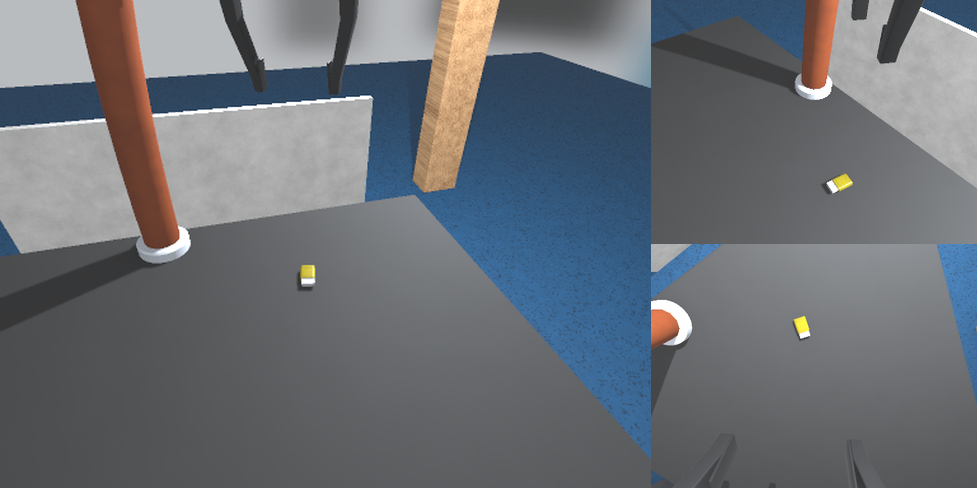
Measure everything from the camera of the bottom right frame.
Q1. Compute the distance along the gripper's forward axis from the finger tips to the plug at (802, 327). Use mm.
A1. About 295 mm along the axis.

